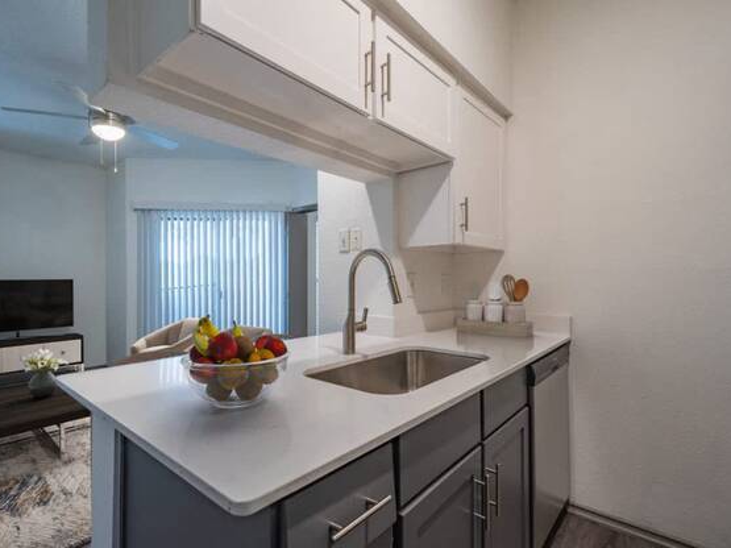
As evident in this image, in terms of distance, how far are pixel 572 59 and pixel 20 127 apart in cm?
452

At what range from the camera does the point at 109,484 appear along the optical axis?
2.69ft

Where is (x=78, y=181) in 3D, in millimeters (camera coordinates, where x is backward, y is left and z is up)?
(-4689, 3556, 1149)

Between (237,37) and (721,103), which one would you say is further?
(721,103)

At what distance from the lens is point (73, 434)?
2615mm

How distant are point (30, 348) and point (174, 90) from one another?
4.54 m

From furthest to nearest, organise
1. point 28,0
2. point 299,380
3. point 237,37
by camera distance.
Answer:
1. point 28,0
2. point 299,380
3. point 237,37

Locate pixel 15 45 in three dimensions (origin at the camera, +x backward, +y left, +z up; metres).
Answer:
(-2.28, 2.12, 1.38)

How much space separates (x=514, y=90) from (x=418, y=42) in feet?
2.89

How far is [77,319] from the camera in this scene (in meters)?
4.67

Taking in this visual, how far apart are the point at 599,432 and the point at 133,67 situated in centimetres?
220

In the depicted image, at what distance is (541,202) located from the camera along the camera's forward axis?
198cm

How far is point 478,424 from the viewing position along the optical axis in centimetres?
106

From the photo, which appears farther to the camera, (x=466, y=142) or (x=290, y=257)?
(x=290, y=257)

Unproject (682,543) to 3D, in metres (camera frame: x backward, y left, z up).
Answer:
(-1.62, -1.29, -1.10)

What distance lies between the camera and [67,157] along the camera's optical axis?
4.42m

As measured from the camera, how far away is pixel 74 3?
1.97m

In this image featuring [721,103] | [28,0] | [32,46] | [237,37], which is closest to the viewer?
[237,37]

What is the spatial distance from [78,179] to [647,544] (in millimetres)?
6070

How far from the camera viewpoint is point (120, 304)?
178 inches

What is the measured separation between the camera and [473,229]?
1.77 metres

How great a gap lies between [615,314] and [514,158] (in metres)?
0.91

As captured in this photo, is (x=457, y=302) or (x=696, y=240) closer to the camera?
(x=696, y=240)
